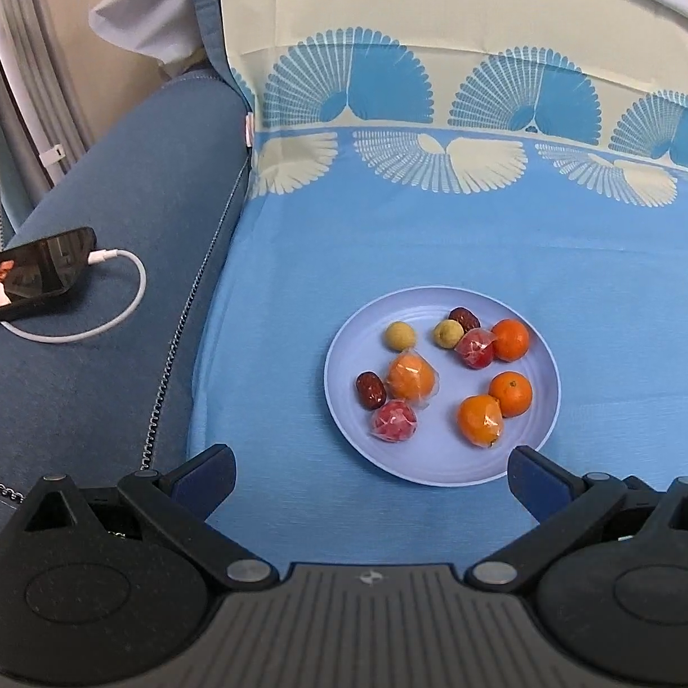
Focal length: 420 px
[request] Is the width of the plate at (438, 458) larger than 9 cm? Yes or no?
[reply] Yes.
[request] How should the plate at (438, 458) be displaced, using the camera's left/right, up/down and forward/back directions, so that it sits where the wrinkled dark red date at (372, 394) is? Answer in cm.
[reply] Left by 5.2 cm / up by 4.9 cm / forward by 2.1 cm.
